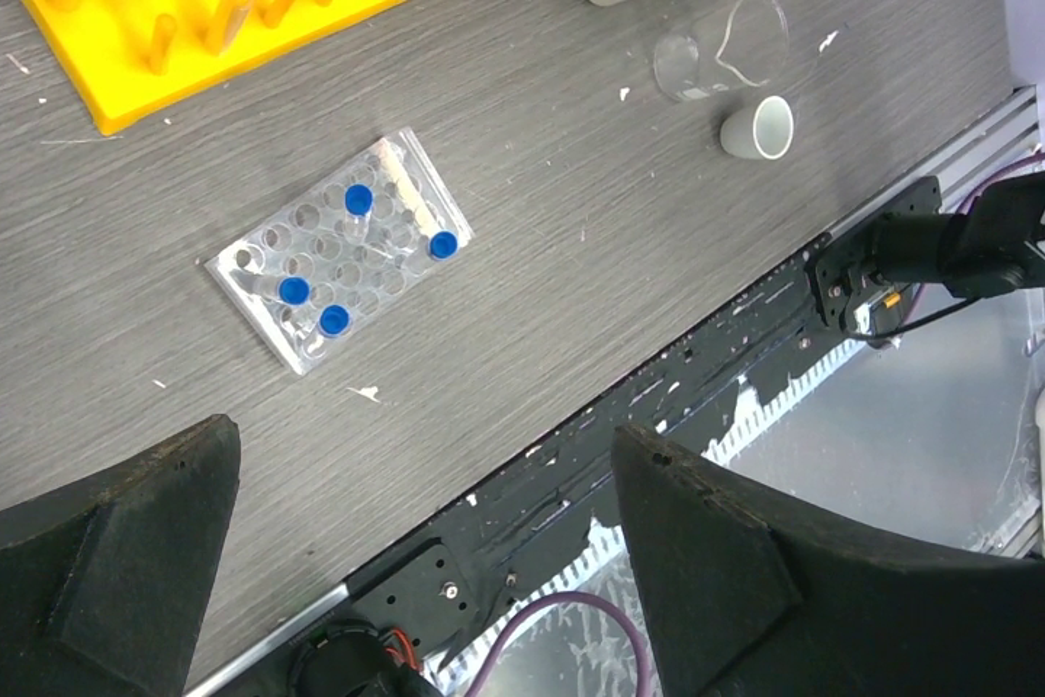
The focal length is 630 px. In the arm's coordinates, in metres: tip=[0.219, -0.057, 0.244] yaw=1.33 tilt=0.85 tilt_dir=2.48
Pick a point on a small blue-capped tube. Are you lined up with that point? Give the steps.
Small blue-capped tube: pixel (359, 196)
Going straight down, the gripper lands at: (258, 341)
Offset right in the image ≈ 0.035 m
Offset up in the image ≈ 0.074 m
Image right, in the arm's axes = (cos(yaw), sin(yaw)) = (cos(1.33), sin(1.33)) = (0.238, 0.971)
Image up, in the arm's axes = (-sin(yaw), cos(yaw)) = (-0.971, 0.238)
Move = offset right × image right + offset up × image up = 0.035 × (0.238, 0.971) + 0.074 × (-0.971, 0.238) = (-0.064, 0.052) m
Target = tip + move = (0.219, -0.057) + (-0.064, 0.052) = (0.155, -0.005) m
Distance to move = √((-0.064)² + 0.052²) = 0.082 m
Lined up (within 0.02 m)? 0.082 ≥ 0.02, so no
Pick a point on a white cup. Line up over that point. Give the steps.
White cup: pixel (756, 131)
Going straight down, the gripper lands at: (258, 341)
Offset right in the image ≈ 0.359 m
Offset up in the image ≈ 0.146 m
Image right, in the arm's axes = (cos(yaw), sin(yaw)) = (cos(1.33), sin(1.33)) = (0.238, 0.971)
Image up, in the arm's axes = (-sin(yaw), cos(yaw)) = (-0.971, 0.238)
Move = offset right × image right + offset up × image up = 0.359 × (0.238, 0.971) + 0.146 × (-0.971, 0.238) = (-0.056, 0.383) m
Target = tip + move = (0.219, -0.057) + (-0.056, 0.383) = (0.163, 0.326) m
Distance to move = √((-0.056)² + 0.383²) = 0.387 m
Lined up before the move (within 0.02 m)? 0.387 ≥ 0.02, so no
